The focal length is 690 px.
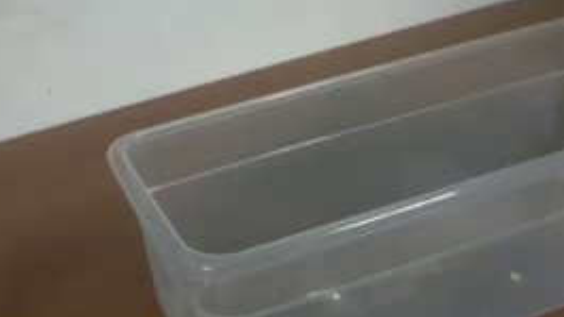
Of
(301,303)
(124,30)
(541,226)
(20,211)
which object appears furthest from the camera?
(124,30)

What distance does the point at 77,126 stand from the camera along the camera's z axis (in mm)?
631

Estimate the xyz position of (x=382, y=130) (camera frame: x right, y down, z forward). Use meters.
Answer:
(0.057, -0.016, 0.422)

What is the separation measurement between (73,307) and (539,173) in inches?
10.07

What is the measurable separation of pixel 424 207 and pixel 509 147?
0.20 m

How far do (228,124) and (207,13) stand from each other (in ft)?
1.08

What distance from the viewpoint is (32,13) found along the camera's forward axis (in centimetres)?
59.2

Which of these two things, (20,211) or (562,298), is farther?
(20,211)

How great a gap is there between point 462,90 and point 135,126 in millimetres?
305

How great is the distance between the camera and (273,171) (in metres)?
0.40

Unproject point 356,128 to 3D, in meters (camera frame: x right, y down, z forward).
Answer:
(0.041, -0.017, 0.414)

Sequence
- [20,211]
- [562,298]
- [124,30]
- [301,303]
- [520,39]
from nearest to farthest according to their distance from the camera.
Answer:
[301,303] < [562,298] < [520,39] < [20,211] < [124,30]

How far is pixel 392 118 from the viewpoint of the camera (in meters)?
0.42

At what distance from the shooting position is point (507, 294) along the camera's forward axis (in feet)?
1.15

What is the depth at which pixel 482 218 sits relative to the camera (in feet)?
1.03

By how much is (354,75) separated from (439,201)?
0.13m

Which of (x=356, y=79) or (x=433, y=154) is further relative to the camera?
(x=433, y=154)

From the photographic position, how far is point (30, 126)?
0.63 meters

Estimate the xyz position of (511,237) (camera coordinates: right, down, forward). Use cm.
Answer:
(10.2, 3.6, 33.0)

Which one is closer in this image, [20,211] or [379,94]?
[379,94]

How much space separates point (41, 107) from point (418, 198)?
441 millimetres

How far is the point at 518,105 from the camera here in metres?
0.46

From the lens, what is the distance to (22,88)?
612 mm
